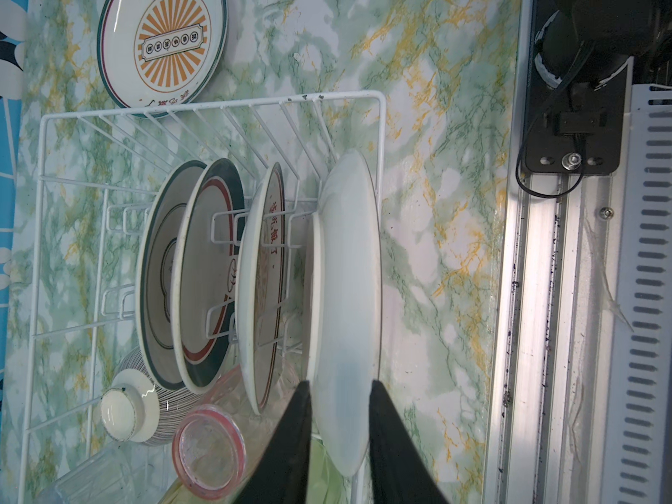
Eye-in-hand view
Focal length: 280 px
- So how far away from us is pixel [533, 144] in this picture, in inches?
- 9.5 in.
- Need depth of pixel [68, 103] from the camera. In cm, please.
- 41.4 cm.
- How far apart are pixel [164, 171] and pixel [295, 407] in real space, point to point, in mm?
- 348 mm.
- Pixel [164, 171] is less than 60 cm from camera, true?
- Yes.
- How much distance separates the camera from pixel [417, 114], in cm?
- 27.9 cm.
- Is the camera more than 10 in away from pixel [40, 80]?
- Yes.
